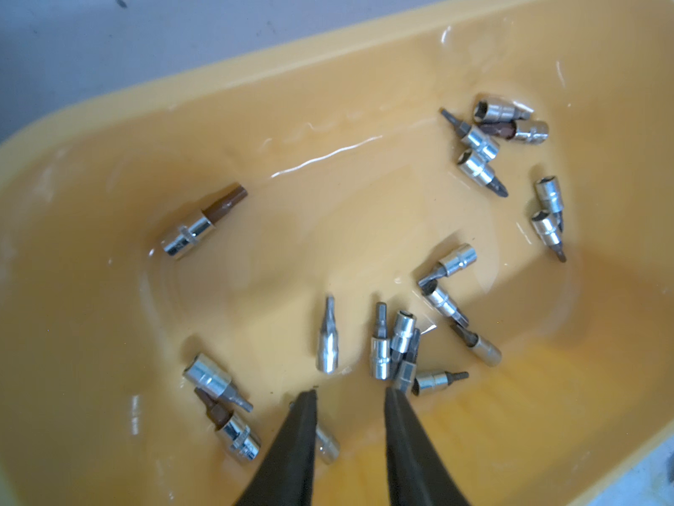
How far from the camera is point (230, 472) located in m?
0.13

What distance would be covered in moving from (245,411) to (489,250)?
5.77 inches

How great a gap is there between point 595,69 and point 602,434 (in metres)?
0.15

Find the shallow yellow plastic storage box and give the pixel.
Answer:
[82, 262]

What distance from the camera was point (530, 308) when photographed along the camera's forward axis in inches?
6.44

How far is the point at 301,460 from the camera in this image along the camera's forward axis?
7.0 cm

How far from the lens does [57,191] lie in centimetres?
6.7

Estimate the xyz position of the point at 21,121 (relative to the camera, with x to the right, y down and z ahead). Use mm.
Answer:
(-117, -46, 110)

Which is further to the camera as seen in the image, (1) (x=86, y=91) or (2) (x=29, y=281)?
(1) (x=86, y=91)

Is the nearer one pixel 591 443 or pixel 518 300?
pixel 591 443

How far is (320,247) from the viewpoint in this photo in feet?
0.44

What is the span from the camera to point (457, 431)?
13.7cm

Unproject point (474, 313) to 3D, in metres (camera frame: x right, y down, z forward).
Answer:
(0.077, 0.032, 0.157)

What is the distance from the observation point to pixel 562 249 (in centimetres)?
16.0

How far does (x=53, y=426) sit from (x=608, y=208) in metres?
0.23

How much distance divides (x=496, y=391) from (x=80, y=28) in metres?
0.24

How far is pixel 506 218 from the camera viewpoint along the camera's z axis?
15.5cm

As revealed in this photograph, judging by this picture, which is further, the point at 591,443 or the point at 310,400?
the point at 591,443
